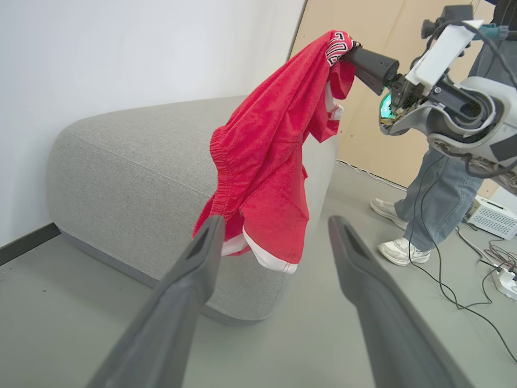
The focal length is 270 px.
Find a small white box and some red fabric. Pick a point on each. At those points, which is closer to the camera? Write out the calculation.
Small white box: pixel (488, 214), depth ≈ 166.6 cm
Red fabric: pixel (258, 198), depth ≈ 25.5 cm
Depths: 25.5 < 166.6
Closer: red fabric
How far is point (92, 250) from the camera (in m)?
0.58
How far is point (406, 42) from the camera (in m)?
1.59
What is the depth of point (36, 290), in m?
0.53
